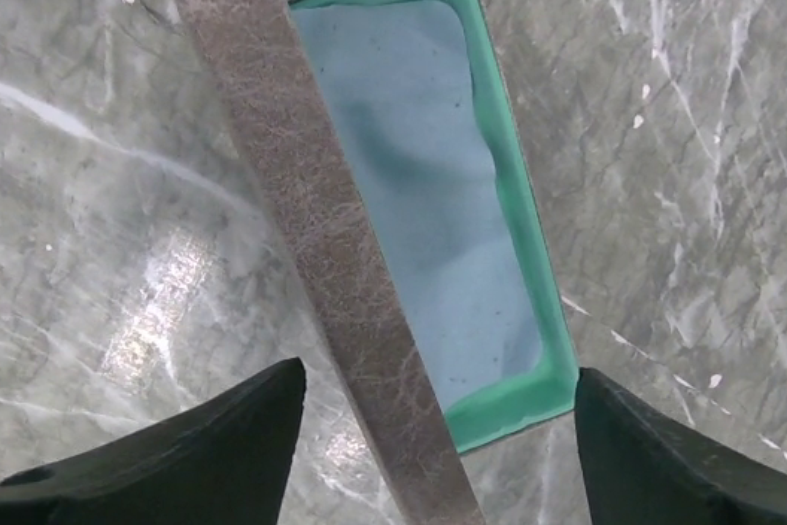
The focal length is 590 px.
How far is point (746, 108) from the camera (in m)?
0.223
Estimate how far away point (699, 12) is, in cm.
20.7
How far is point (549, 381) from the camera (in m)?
0.226
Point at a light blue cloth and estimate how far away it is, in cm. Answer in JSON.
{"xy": [392, 66], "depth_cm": 18.3}
